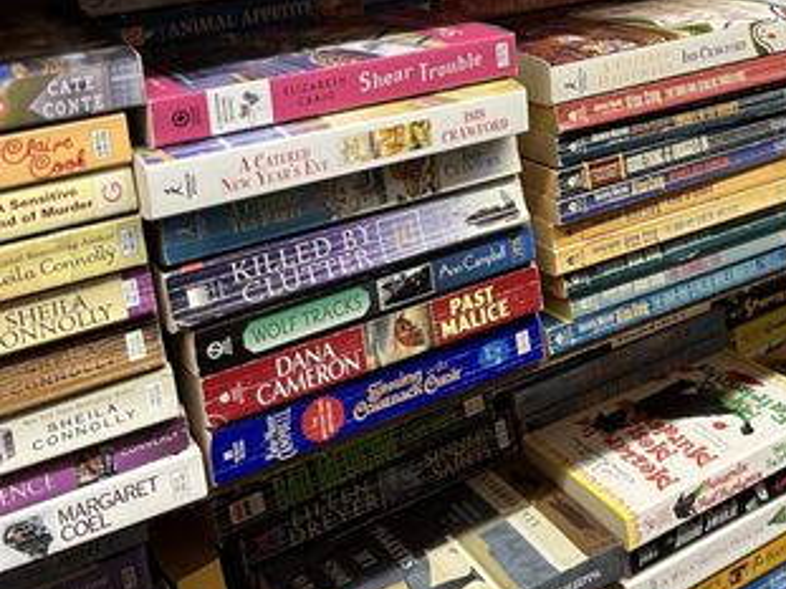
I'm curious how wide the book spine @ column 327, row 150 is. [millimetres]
23 millimetres
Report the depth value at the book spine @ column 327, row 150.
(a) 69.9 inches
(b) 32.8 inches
(b) 32.8 inches
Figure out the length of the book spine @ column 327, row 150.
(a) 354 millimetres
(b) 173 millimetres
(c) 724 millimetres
(b) 173 millimetres
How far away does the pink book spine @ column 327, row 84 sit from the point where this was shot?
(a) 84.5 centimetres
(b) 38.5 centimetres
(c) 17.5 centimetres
(a) 84.5 centimetres
